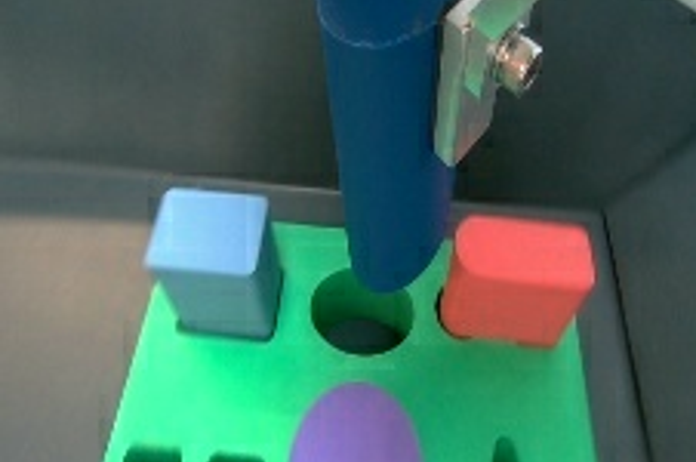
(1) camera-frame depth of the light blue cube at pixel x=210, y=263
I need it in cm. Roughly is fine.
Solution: 21 cm
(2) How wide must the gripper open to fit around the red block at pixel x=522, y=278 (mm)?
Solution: 61 mm
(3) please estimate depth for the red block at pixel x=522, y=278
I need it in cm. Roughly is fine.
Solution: 22 cm
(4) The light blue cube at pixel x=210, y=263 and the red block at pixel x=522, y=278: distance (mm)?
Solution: 138 mm
